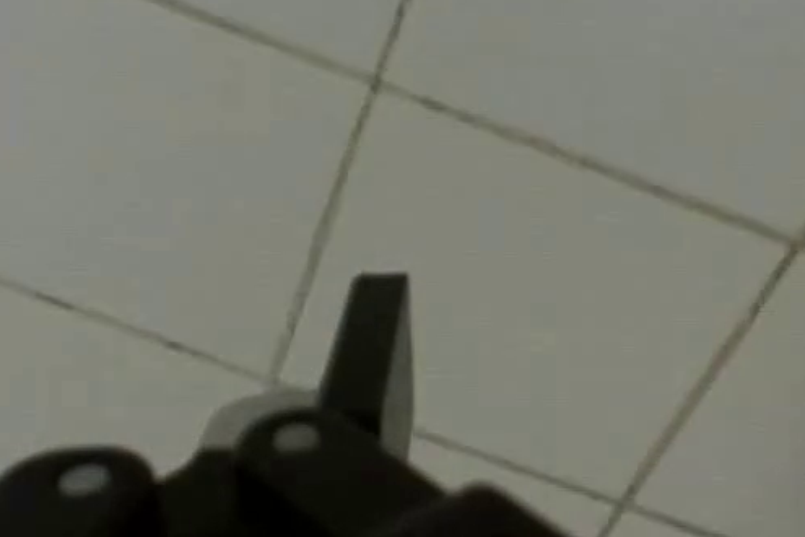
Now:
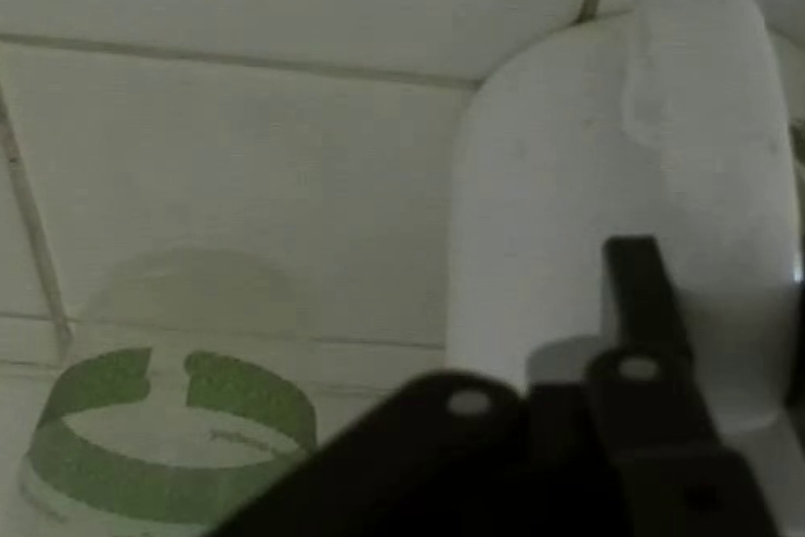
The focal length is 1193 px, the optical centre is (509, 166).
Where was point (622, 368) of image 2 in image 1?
on the gripper
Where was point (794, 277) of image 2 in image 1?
on the gripper
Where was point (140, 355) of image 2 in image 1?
out of view
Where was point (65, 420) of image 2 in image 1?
out of view
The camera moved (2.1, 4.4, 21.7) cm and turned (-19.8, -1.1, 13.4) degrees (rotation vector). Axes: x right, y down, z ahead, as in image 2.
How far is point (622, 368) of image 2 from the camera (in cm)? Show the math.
In image 1: it moves with the camera, so can't triangulate
Depth ≈ 12.8 cm
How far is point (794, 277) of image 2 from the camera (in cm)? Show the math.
In image 1: it moves with the camera, so can't triangulate
Depth ≈ 15.4 cm
